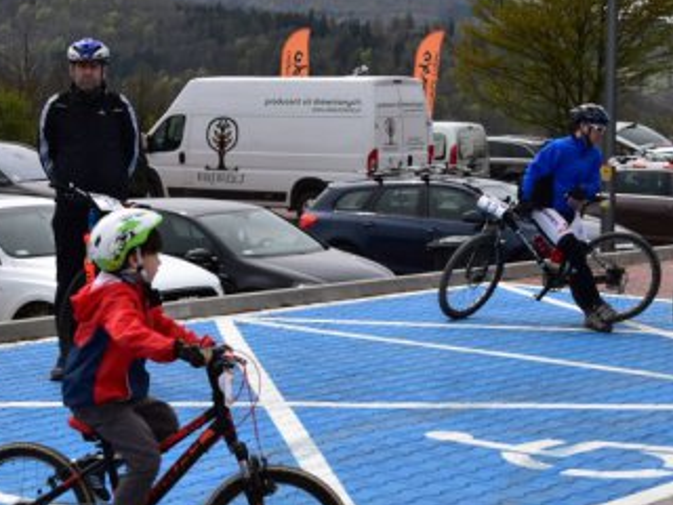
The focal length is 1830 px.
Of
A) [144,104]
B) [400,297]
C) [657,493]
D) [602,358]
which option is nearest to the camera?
[657,493]

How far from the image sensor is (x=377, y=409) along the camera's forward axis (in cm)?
1094

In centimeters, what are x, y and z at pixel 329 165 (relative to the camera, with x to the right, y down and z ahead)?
(-12, -146, 3064)

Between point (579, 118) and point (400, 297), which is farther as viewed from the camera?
point (400, 297)

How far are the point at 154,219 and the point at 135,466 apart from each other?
885 millimetres

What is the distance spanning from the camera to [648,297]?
1481 centimetres

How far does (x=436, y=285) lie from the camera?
17.2 m

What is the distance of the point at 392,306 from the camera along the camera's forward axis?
15684 mm

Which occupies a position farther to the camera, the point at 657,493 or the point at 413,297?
the point at 413,297

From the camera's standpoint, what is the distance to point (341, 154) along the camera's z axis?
30533mm

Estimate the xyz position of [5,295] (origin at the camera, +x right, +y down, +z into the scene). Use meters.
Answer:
(-2.61, 0.34, 14.31)

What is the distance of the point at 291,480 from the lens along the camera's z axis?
21.0 feet

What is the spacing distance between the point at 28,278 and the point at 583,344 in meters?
4.32

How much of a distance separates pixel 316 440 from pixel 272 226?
7.42 m

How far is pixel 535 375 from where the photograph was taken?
12284 mm

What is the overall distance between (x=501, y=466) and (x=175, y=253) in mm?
7319

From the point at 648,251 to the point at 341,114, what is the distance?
16281 millimetres

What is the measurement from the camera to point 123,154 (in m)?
11.1

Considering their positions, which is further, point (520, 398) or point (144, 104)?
point (144, 104)

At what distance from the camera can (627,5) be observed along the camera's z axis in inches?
2128

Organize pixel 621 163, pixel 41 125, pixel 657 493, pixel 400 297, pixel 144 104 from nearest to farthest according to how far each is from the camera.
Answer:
pixel 657 493 < pixel 41 125 < pixel 400 297 < pixel 621 163 < pixel 144 104

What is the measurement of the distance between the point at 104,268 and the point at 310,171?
24307 mm

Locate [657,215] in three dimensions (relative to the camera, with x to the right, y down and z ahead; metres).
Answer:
(4.66, -0.53, 26.79)
